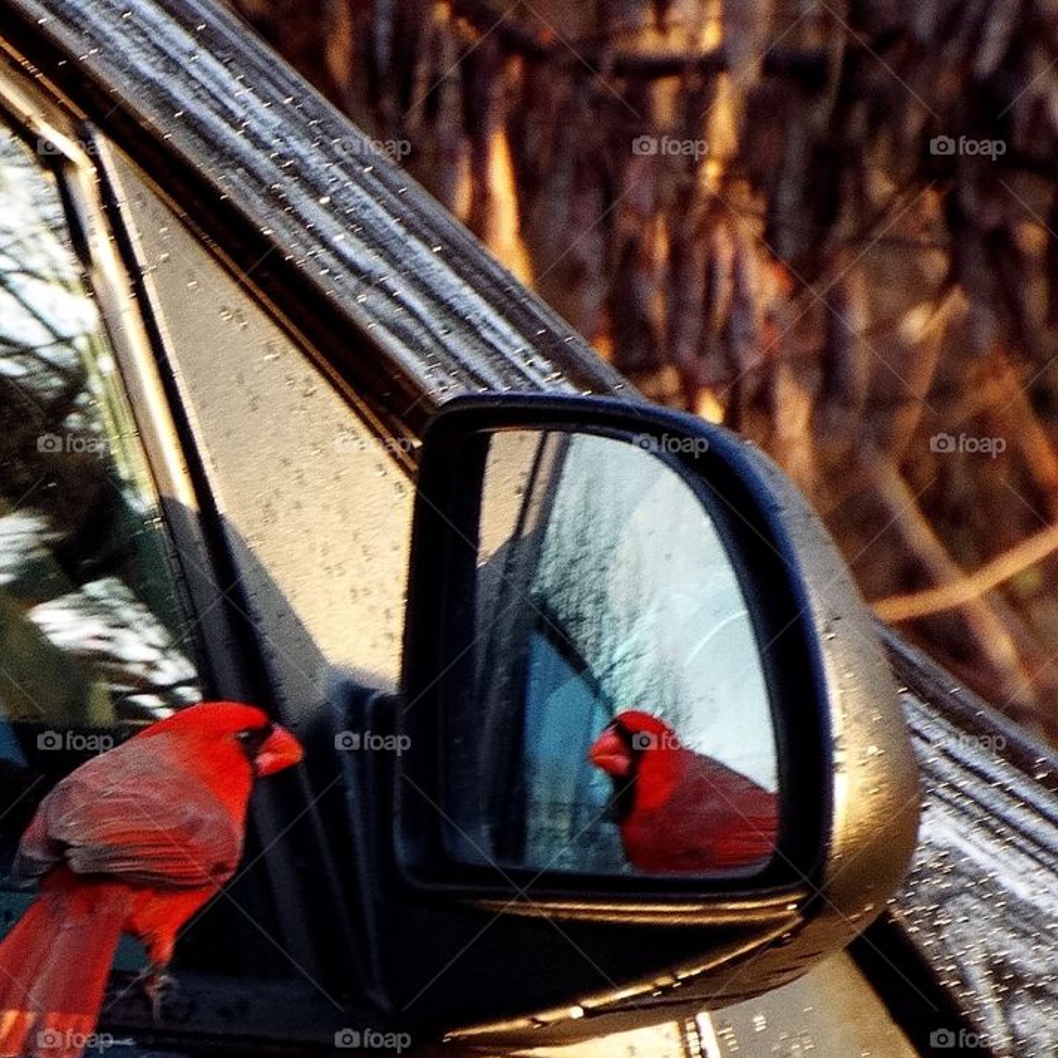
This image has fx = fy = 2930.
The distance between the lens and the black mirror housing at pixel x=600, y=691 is 1.127m.
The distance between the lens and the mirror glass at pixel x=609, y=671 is 1.129m.
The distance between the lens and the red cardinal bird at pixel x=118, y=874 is 1.089m.
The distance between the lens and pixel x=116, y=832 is 1.095m.
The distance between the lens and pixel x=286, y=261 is 1.257m.
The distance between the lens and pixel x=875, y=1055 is 1.157m.
